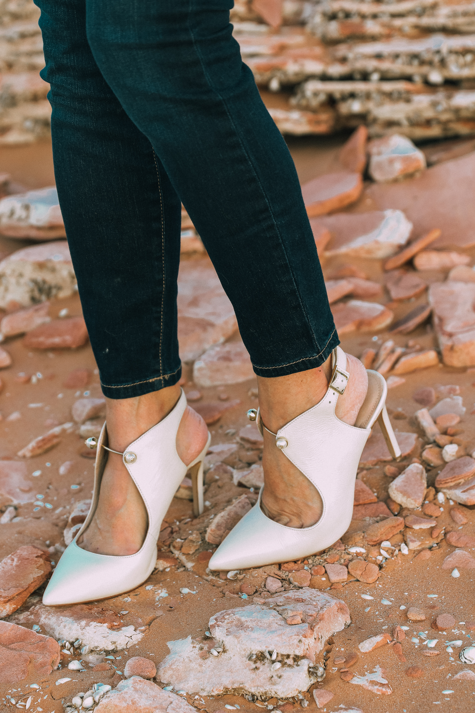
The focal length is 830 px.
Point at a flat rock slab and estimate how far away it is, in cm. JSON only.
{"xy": [253, 643], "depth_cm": 70.7}
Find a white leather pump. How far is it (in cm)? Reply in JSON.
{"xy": [320, 466], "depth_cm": 80.5}
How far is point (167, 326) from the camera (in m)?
0.827
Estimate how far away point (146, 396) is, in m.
0.825
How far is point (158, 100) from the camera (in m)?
0.669
